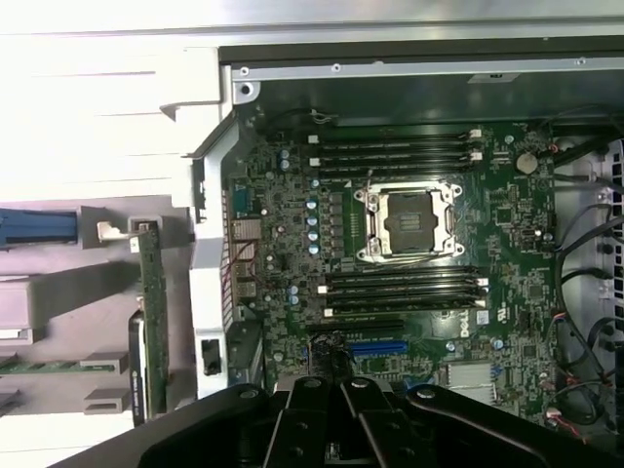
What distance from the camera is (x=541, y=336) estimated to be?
1.215ft

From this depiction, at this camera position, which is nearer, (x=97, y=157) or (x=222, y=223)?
(x=222, y=223)

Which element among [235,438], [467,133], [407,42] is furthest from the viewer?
[467,133]

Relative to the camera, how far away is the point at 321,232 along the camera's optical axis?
0.36m

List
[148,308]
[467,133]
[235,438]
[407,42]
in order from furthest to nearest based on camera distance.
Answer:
[467,133] > [148,308] > [407,42] > [235,438]

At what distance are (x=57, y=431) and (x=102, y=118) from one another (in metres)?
0.31

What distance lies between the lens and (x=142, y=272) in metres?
0.29

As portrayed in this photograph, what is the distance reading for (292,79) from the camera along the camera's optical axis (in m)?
0.21

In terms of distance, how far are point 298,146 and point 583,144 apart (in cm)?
28.3

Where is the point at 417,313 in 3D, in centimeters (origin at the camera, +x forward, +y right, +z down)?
(36.5, 10.2, 7.1)

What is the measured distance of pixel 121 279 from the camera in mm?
368

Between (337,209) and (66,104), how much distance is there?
28.0 cm

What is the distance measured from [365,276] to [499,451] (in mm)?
277

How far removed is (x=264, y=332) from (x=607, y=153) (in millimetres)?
381

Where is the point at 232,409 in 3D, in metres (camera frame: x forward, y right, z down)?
(0.093, -0.019, 0.042)

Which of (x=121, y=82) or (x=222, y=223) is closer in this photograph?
(x=222, y=223)

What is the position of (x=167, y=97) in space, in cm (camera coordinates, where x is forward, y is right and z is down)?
(20.8, -7.8, -7.6)

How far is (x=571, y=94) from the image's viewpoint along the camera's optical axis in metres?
0.28

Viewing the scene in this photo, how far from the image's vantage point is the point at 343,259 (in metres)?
0.36

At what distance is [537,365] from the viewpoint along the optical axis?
371 millimetres

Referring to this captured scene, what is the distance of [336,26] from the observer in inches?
14.59

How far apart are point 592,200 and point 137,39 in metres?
0.47

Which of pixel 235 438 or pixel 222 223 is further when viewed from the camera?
pixel 222 223
